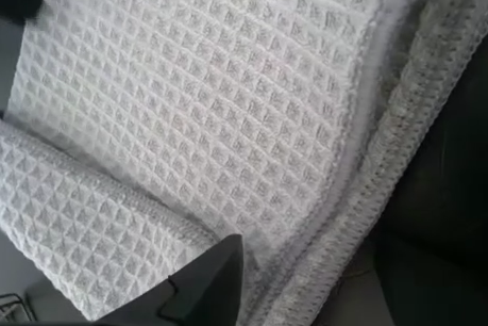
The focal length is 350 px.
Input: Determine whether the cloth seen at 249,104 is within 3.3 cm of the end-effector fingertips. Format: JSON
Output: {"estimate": false}
